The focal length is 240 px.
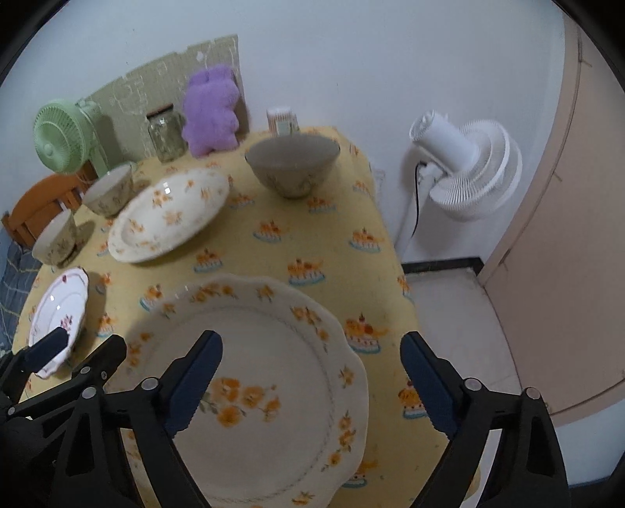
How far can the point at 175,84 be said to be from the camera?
0.389m

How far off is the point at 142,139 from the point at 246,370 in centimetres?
67.7

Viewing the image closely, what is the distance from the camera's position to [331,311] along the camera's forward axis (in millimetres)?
216

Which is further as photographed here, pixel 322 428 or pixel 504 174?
pixel 504 174

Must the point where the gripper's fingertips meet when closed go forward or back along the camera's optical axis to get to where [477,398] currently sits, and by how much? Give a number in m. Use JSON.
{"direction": "back", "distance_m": 0.072}

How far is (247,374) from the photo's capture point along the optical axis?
176 mm

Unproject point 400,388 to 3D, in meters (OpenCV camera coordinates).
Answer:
(0.073, 0.097, 0.168)

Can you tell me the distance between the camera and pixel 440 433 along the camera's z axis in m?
0.138

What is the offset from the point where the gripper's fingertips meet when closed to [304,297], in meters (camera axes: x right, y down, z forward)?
(-0.006, -0.013, 0.058)

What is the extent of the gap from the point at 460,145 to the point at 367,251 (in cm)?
37.9

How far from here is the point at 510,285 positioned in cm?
82.1

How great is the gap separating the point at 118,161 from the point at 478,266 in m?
1.611

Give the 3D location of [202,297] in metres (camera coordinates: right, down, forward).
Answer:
(-0.097, 0.026, 0.199)

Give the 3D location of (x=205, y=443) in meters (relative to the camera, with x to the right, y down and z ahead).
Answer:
(-0.082, 0.137, 0.138)

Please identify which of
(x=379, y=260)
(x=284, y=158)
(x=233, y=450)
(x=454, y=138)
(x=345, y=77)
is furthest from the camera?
(x=345, y=77)

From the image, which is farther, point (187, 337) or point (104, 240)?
point (104, 240)

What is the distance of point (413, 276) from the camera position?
1097mm

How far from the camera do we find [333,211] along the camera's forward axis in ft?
1.004

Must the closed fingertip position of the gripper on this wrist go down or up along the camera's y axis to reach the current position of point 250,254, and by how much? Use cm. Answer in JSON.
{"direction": "up", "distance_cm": 5.2}

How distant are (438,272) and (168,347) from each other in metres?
1.209

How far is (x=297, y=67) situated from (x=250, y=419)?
2.077ft

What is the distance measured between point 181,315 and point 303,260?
5.32 inches

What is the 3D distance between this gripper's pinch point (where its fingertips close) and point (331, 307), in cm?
9.1

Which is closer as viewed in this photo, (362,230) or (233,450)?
(233,450)

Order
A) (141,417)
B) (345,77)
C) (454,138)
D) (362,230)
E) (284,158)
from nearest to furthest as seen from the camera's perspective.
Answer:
(141,417), (362,230), (284,158), (454,138), (345,77)

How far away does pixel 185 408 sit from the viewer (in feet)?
0.225

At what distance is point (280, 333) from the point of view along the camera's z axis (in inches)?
7.50
